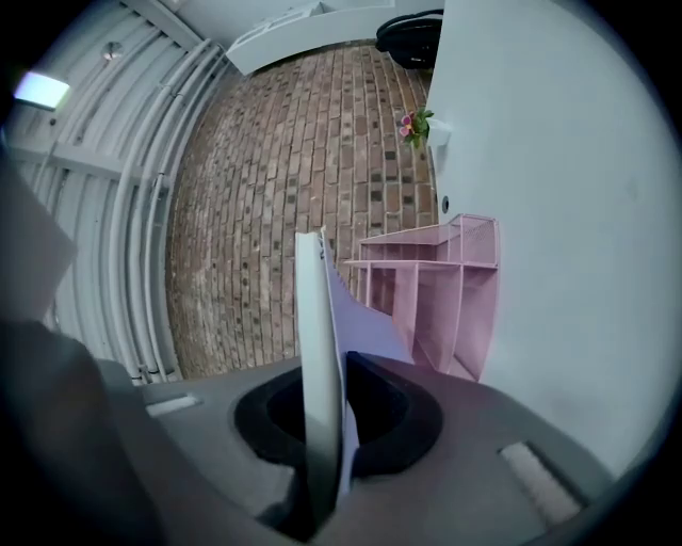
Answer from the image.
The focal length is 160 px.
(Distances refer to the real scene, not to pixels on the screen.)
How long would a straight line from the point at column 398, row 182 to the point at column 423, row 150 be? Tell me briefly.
Around 0.190 meters.

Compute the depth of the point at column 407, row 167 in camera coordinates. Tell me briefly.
Depth: 0.531 meters.

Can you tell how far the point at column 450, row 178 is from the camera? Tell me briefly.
Approximately 0.393 meters.

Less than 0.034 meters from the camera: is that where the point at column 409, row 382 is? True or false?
false

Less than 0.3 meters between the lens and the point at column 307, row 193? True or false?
false

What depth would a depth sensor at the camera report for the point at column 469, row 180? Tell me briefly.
0.296 meters or so.

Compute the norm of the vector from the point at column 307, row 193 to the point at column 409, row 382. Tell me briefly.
About 0.692 meters, straight-line.

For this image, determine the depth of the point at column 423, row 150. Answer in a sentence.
The point at column 423, row 150 sits about 0.512 meters away.

